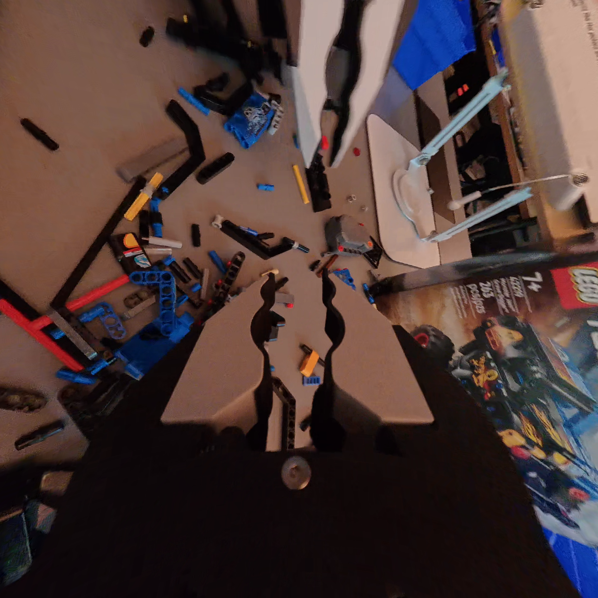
measured depth of the black beam near (318, 187) = 26.7 centimetres.
camera depth of the yellow axle near (301, 184) = 25.6 centimetres.
direct distance the yellow axle near (301, 184)–the black beam near (318, 187) = 2.2 centimetres.
